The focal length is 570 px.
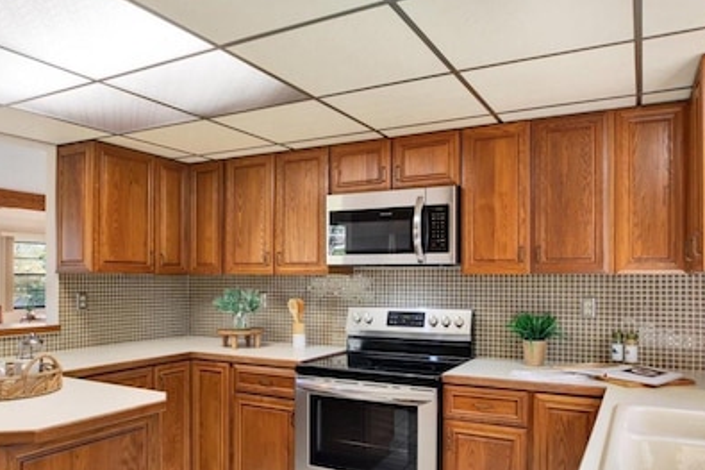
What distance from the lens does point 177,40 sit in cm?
197

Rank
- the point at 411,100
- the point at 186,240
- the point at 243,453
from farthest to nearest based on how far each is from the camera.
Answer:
1. the point at 186,240
2. the point at 243,453
3. the point at 411,100

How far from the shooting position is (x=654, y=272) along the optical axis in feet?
8.95

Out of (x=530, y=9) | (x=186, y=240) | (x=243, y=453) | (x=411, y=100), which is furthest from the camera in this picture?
(x=186, y=240)

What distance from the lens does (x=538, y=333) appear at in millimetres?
2971

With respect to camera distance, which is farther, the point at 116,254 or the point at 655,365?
the point at 116,254

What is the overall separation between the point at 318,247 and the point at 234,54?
1.59 metres

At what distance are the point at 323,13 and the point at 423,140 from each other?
59.5 inches

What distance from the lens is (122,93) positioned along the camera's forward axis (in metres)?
2.50

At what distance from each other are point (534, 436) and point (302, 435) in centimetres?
117

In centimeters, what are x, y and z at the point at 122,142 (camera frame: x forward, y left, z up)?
(336, 135, 54)

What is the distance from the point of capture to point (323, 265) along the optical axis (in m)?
3.46

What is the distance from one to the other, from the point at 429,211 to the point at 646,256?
3.48ft

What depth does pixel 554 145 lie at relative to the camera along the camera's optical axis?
9.55 feet

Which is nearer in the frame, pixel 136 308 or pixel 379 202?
pixel 379 202

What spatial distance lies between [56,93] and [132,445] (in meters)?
1.54

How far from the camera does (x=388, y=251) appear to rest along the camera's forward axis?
3221 millimetres

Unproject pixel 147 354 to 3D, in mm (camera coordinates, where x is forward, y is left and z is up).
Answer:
(3243, 1196, -698)

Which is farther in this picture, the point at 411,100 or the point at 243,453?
the point at 243,453

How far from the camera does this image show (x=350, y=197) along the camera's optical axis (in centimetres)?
334

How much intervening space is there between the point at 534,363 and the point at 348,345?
1.14 meters

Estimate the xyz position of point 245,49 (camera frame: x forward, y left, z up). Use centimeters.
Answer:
(204, 38, 64)

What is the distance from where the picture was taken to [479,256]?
3.04 metres
